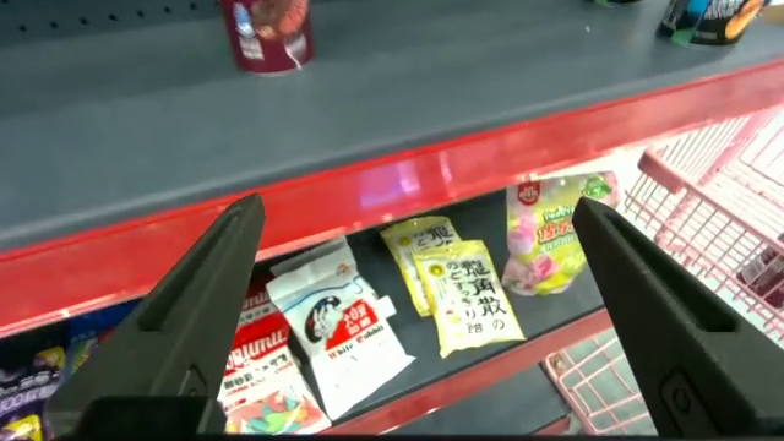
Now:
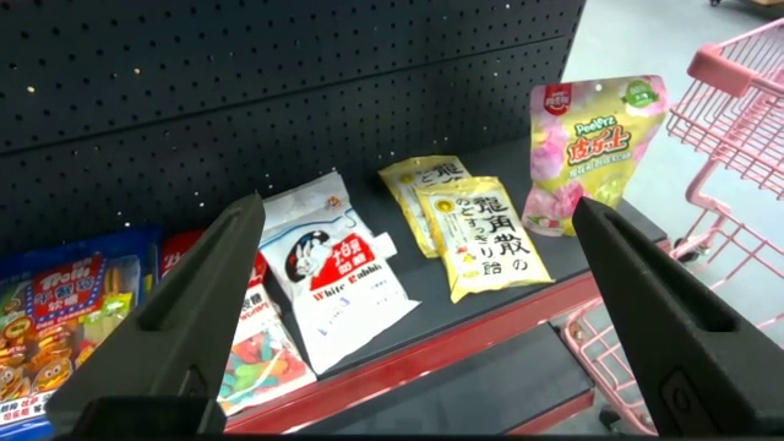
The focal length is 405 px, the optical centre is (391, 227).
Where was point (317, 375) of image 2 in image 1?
[332, 420]
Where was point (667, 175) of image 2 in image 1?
hidden
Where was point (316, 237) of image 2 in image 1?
[329, 302]
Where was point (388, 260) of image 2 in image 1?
[389, 319]
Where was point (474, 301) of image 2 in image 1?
[460, 356]
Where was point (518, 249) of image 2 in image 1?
[497, 310]
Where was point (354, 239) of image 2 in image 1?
[361, 304]
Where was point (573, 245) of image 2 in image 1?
[545, 302]
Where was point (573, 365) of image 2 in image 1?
[552, 394]
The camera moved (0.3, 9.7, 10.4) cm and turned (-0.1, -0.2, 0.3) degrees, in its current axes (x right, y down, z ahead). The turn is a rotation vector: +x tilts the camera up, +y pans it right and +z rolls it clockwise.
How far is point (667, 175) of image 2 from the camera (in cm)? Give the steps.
Same point in image 1: hidden, so can't triangulate
Estimated depth: about 147.5 cm
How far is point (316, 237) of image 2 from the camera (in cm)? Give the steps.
Same point in image 1: (329, 302)
Lens distortion: small
Corrected for the turn = (329, 302) rotated by (0.1, 0.2, -0.3) degrees = (331, 302)
Parallax in y = 302 - 237 = 65 px
Pixels from centre = 302 - 227 = 75 px
Depth = (focal length * move down - pixels from centre * move ahead) / parallax = (405 * 9.7 - 75 * 10.4) / 65 = (3928.5 - 780) / 65 = 3148.5 / 65 = 48.4 cm
